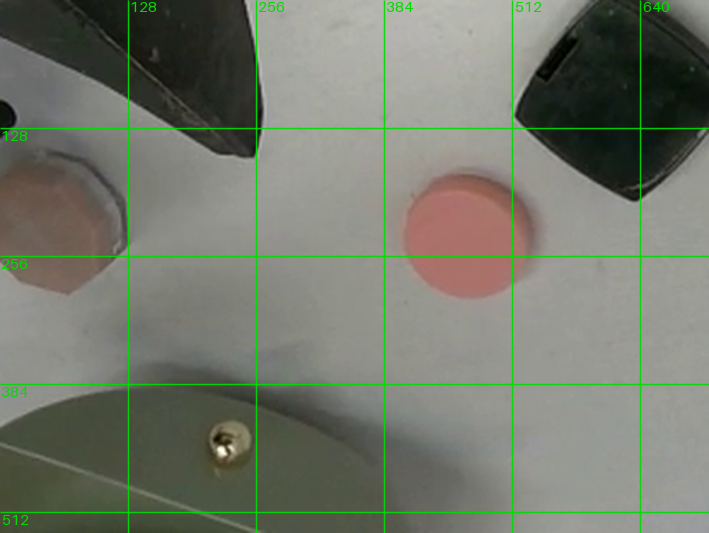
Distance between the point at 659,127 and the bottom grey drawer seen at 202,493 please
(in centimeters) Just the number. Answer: 26.3
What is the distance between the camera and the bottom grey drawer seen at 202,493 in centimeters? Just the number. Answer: 45.3
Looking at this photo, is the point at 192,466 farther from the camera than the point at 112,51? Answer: yes
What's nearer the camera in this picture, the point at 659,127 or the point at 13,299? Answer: point at 659,127
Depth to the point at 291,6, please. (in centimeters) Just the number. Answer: 40.3
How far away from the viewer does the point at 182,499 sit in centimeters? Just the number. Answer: 44.7
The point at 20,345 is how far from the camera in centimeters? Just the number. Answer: 57.3
